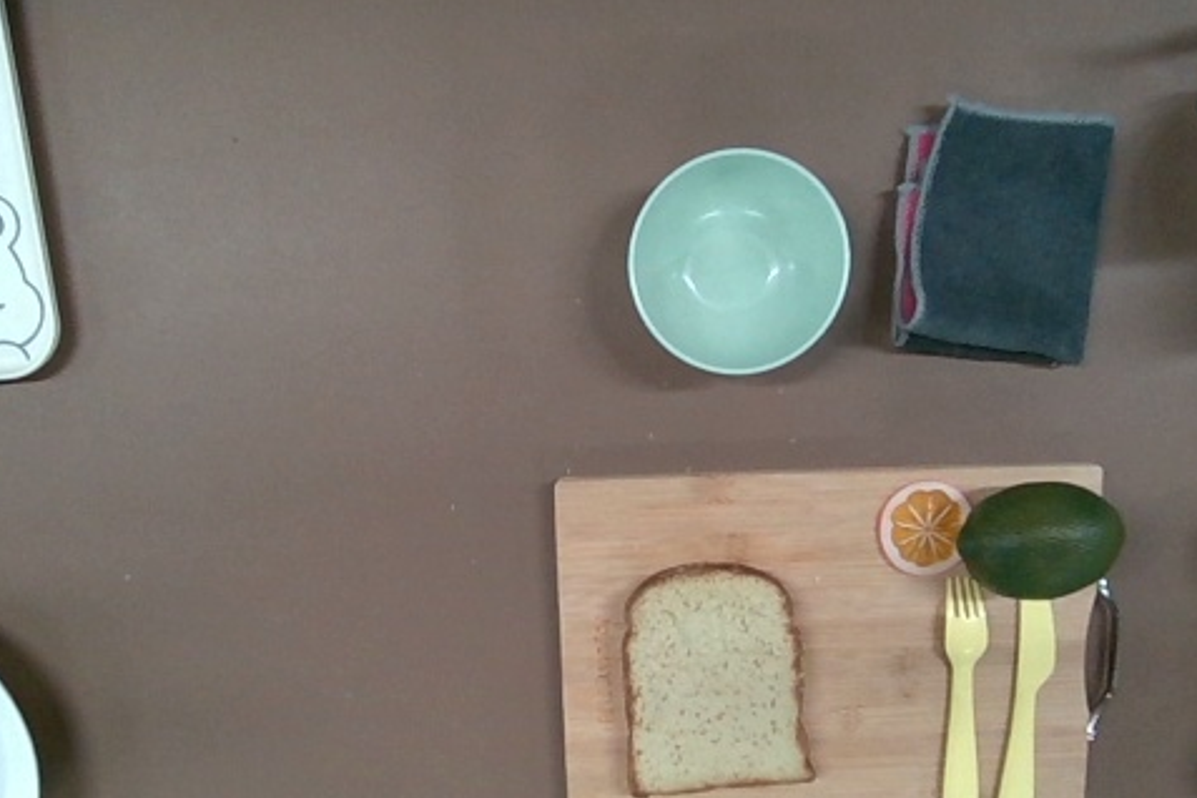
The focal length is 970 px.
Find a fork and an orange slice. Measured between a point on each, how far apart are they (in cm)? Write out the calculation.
Fork: pixel (967, 636), depth: about 58.5 cm
Orange slice: pixel (922, 515), depth: about 58.0 cm
Offset in the image plane: about 7.9 cm
Depth offset = 58.5 - 58.0 = 0.5 cm
Straight-line distance = sqrt(offset in the image plane^2 + depth offset^2) = sqrt(7.9^2 + 0.5^2) = 7.9 cm
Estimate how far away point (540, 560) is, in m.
0.608
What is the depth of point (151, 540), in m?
0.615
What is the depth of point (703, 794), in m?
0.618
